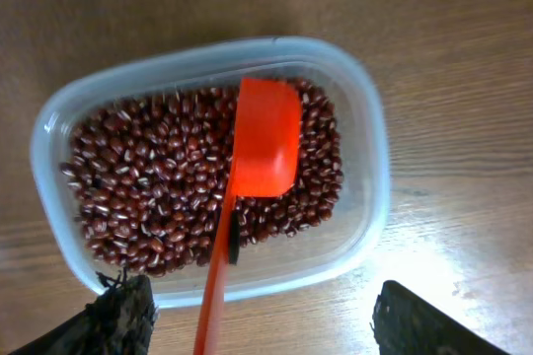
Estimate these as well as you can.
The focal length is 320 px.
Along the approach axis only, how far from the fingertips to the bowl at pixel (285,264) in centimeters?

6.1 centimeters

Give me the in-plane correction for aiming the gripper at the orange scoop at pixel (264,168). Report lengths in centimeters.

left 0.2 centimeters / up 1.4 centimeters

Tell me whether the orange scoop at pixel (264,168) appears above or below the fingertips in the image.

above

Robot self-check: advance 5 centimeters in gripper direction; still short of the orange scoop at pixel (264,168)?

yep

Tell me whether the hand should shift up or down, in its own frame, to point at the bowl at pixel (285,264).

down

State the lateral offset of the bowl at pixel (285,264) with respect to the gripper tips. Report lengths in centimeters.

right 0.9 centimeters

